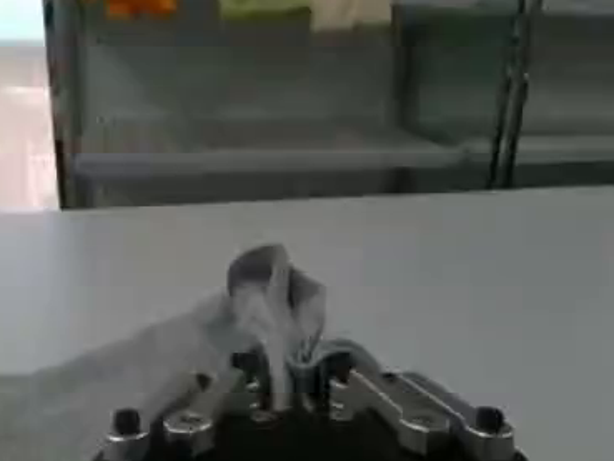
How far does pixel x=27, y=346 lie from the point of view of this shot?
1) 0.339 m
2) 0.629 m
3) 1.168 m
1) 0.339 m
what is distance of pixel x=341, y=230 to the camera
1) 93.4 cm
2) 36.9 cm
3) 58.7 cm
3) 58.7 cm
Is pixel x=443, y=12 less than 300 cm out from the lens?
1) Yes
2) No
1) Yes
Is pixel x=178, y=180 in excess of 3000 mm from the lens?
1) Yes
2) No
2) No
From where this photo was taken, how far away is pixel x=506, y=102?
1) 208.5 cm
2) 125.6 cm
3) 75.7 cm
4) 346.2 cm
2) 125.6 cm
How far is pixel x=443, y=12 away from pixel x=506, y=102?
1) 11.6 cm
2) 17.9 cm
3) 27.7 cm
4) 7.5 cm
3) 27.7 cm
